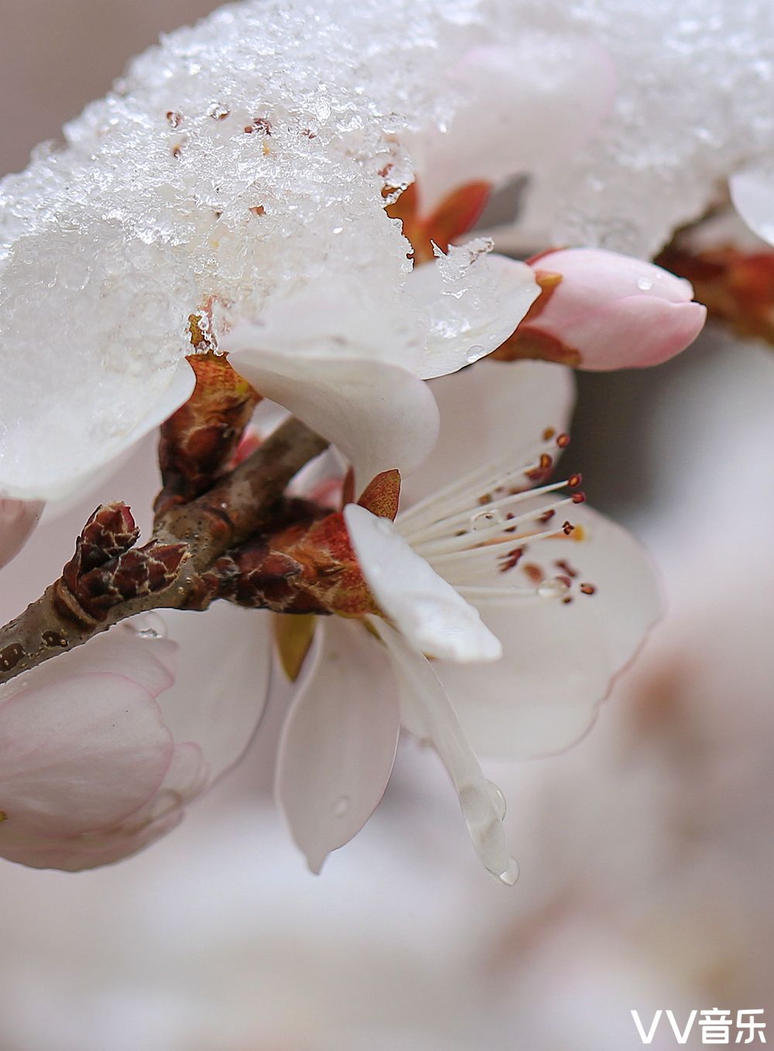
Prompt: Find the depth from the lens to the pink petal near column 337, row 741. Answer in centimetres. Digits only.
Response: 7.5

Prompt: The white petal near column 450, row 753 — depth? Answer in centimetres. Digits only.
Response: 6.5

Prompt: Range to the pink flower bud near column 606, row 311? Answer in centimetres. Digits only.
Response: 7.1

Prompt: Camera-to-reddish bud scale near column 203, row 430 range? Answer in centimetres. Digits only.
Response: 7.1

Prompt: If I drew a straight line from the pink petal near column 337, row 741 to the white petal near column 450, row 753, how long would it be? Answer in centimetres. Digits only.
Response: 1.1

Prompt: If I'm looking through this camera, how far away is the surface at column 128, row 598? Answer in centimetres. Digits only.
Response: 6.5

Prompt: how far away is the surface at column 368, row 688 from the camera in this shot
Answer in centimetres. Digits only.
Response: 7.5

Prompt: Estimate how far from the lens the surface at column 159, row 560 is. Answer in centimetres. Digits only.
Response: 6.5

